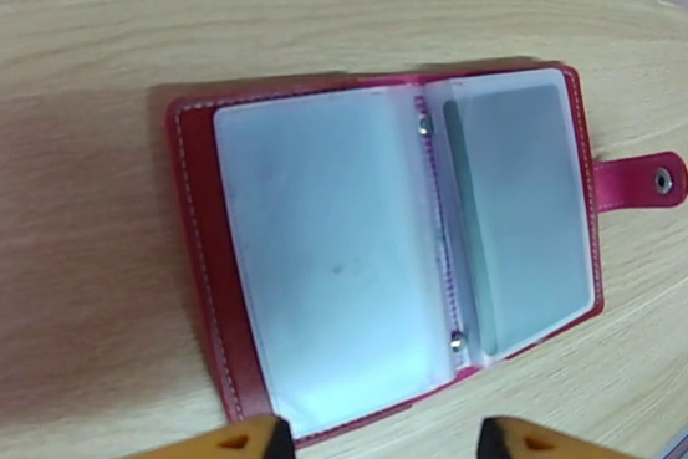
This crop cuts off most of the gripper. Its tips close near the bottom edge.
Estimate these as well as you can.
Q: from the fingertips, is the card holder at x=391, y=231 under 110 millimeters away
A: Yes
